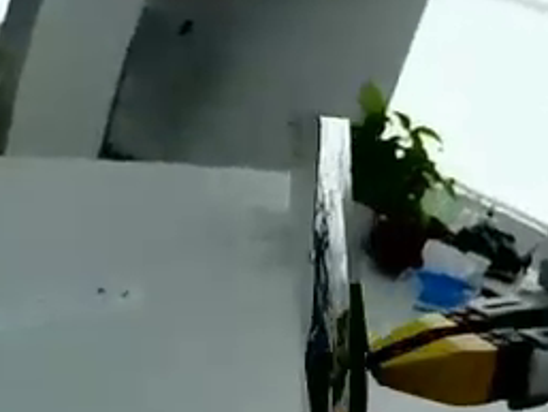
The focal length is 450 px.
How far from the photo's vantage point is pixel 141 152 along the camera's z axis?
10.875 ft

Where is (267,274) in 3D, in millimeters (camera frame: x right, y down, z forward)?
(-11, 119, 786)

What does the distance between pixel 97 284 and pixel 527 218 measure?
6.975 feet

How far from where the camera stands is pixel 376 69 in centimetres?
244.1

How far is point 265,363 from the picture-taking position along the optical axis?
52.3 cm

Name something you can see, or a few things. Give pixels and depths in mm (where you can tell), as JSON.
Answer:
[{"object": "potted plant", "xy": [399, 169], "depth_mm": 970}, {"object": "pouch", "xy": [320, 263]}]

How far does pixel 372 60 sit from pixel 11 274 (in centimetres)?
232.3

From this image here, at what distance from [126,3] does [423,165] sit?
228.7 centimetres

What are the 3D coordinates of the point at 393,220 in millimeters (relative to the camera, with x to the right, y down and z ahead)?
(285, 35, 1055)

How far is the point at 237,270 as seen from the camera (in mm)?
761

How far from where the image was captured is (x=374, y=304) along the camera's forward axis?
800 mm

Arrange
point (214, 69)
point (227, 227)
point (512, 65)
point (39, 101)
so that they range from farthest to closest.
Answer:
1. point (214, 69)
2. point (39, 101)
3. point (512, 65)
4. point (227, 227)

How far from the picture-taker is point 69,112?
255.1 cm

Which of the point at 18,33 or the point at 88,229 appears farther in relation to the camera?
the point at 18,33

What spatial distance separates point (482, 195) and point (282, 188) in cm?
128.4

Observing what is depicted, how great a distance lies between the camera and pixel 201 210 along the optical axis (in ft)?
3.269

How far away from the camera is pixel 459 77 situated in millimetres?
2236

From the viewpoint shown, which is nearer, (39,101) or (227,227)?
(227,227)
